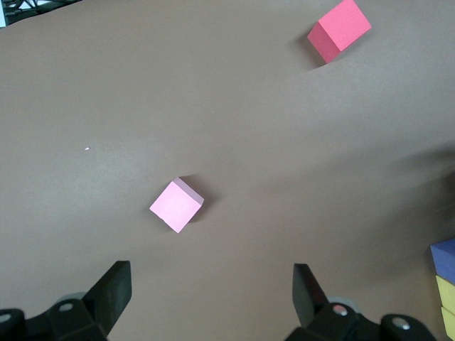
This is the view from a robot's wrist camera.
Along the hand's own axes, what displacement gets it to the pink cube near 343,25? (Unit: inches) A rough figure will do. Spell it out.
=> right: seven inches, up: eleven inches, forward: eleven inches
